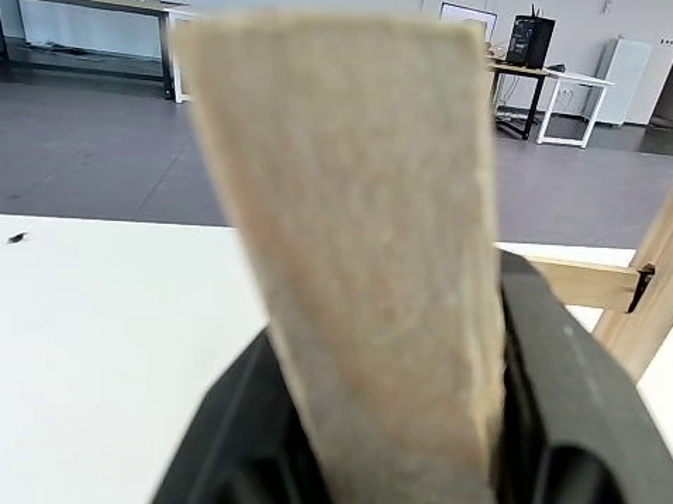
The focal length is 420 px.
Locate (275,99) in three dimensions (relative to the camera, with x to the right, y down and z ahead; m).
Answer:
(-0.007, -0.017, 0.048)

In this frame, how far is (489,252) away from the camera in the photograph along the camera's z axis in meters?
0.053

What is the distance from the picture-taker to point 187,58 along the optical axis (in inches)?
1.83

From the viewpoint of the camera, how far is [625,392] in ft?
0.170

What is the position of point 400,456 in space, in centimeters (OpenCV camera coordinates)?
(0.9, 2.8, 5.8)

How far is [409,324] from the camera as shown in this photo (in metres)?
0.054

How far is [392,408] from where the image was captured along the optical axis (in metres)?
0.056

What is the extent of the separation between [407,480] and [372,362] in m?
0.018

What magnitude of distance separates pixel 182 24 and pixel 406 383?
48 mm

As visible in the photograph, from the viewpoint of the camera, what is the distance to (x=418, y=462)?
0.057 meters

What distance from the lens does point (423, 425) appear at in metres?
0.056

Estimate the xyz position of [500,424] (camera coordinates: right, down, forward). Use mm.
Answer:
(22, 24, 56)

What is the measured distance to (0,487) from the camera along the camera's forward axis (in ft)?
0.853

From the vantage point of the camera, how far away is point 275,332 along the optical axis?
0.187 ft
